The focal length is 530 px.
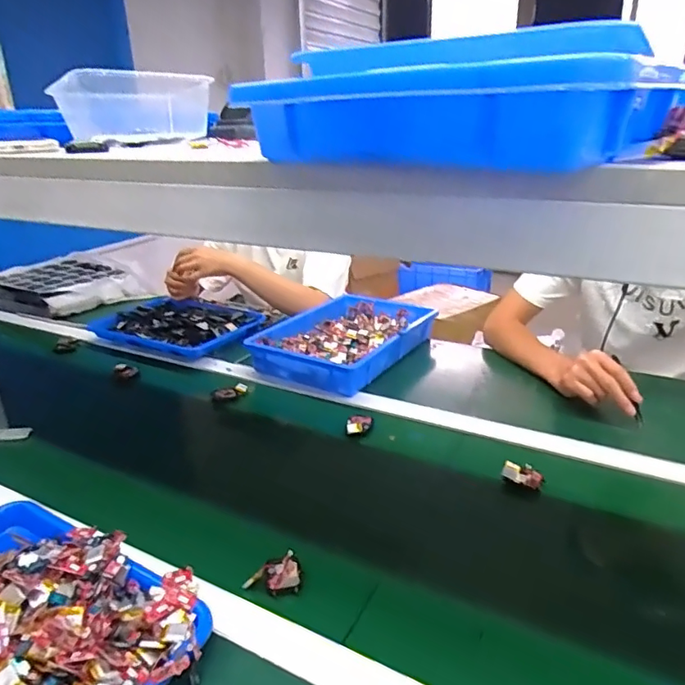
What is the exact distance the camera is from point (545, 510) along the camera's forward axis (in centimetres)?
78.3

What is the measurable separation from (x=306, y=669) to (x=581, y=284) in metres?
0.83

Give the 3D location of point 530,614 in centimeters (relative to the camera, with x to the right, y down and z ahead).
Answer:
(26.8, 38.9, 75.9)

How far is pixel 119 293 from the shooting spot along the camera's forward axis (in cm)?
132.8

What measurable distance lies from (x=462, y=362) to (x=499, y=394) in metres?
0.20

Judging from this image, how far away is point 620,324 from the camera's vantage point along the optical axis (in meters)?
0.99

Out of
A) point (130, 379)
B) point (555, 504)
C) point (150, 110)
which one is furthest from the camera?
point (130, 379)

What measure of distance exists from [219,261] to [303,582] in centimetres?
74.5

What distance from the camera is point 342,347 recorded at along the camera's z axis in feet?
3.35

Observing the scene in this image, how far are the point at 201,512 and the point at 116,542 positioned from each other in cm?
59.3

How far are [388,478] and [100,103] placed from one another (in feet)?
2.01

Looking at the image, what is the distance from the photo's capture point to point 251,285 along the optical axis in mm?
1153

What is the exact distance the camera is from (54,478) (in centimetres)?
91.1

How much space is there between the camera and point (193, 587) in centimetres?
48.8

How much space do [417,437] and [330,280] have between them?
0.54m

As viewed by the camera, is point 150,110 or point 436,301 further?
point 436,301

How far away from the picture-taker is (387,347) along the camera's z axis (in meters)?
0.94

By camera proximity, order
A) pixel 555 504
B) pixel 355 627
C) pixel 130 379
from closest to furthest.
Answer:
1. pixel 355 627
2. pixel 555 504
3. pixel 130 379

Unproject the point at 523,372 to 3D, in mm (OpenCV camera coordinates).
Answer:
(323, 53, 950)

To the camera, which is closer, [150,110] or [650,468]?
[150,110]

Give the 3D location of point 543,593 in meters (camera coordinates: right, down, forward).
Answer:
(0.290, 0.362, 0.766)

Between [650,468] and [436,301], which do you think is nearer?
[650,468]

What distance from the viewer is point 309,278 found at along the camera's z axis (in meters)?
1.22
